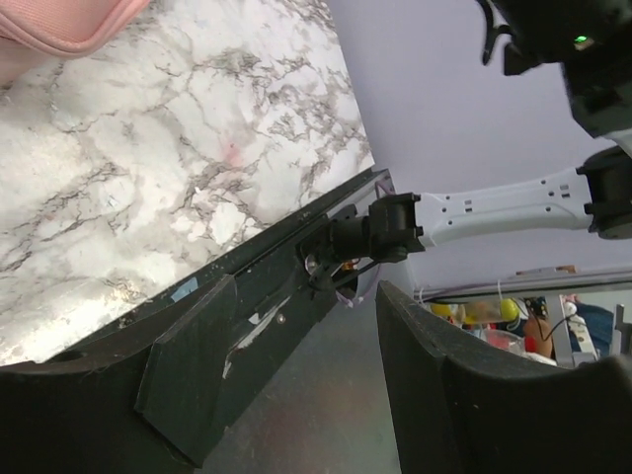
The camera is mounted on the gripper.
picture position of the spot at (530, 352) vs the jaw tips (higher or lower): Lower
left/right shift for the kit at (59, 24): Left by 12.8 centimeters
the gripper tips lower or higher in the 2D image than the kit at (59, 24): Lower
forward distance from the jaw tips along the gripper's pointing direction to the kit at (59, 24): 13.3 centimeters
